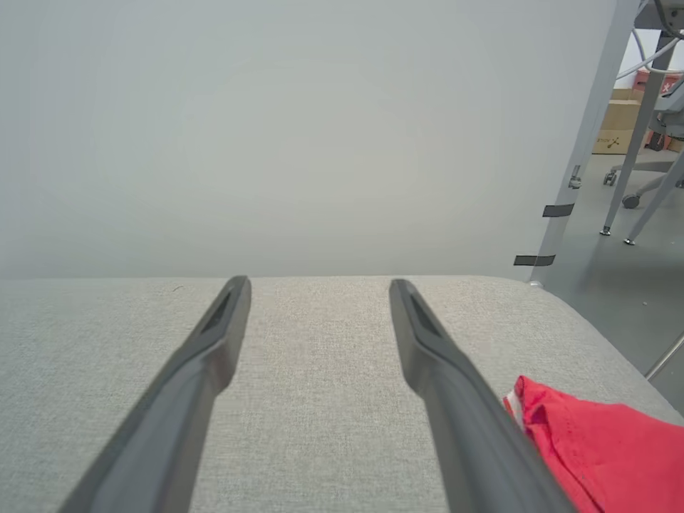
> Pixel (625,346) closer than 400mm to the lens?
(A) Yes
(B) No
B
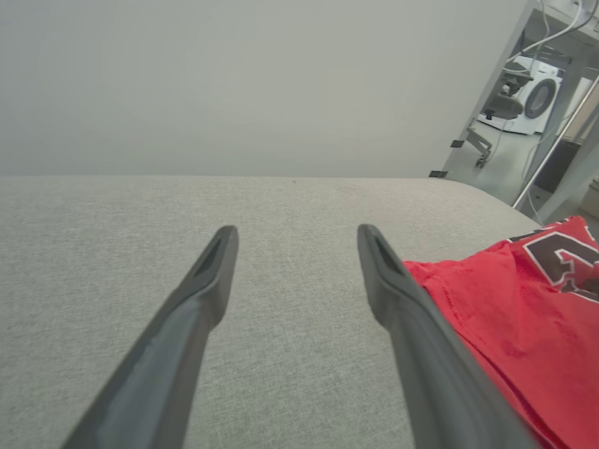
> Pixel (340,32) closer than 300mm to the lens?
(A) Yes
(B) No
B
